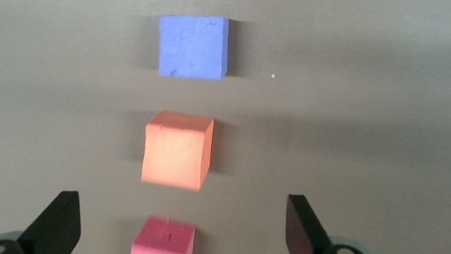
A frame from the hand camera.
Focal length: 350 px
**Question:** Determine the axial distance between the fingertips and the purple-blue cube located at (194, 45). [cm] Number only.
**Answer:** 17.5

**Question:** Tell me if the tool tip is pointed at the orange block located at (177, 142) with no more than 1 centimeter of miss.
**Answer:** nope

**Question:** Up or down, going by the wrist camera, to point the end effector at the purple-blue cube located at (194, 45)?
**Answer:** up

